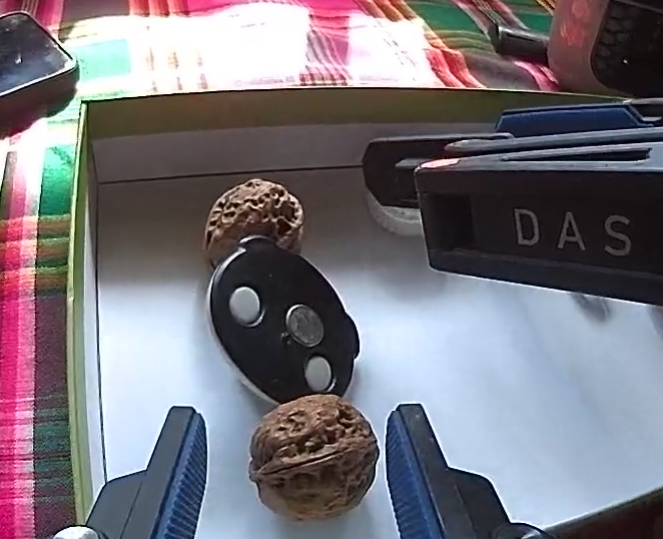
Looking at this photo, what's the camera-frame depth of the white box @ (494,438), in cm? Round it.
16 cm
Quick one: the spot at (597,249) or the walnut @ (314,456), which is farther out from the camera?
The walnut @ (314,456)
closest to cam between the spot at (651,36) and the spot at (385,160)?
The spot at (385,160)
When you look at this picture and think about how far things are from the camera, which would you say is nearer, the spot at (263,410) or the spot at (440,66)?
The spot at (263,410)
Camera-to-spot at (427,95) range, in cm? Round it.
20 cm
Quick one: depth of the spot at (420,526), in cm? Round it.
9 cm
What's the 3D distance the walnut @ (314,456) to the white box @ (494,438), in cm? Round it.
6 cm
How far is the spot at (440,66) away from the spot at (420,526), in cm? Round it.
24 cm
